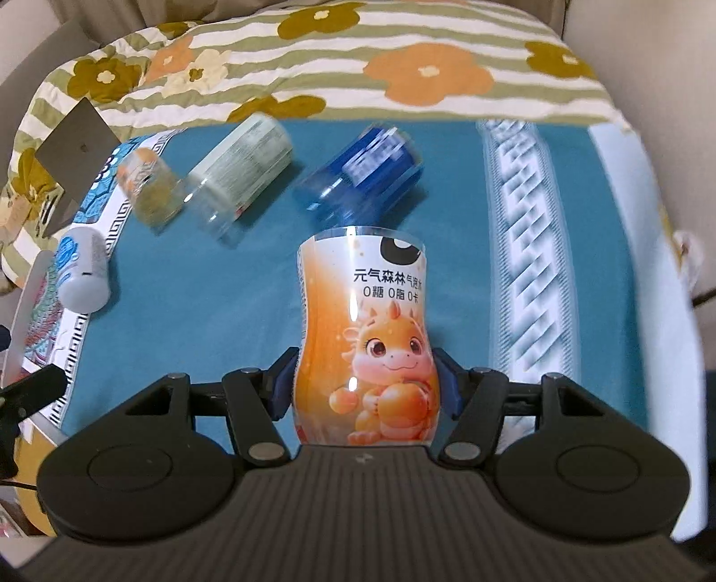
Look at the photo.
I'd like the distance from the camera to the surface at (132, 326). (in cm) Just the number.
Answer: 25.4
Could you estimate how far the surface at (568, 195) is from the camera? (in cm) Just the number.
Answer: 26.0
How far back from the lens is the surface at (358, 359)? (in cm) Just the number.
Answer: 10.2
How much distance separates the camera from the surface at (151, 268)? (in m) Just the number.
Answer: 0.276
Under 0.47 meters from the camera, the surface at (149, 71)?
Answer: no
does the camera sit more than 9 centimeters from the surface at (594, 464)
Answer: no
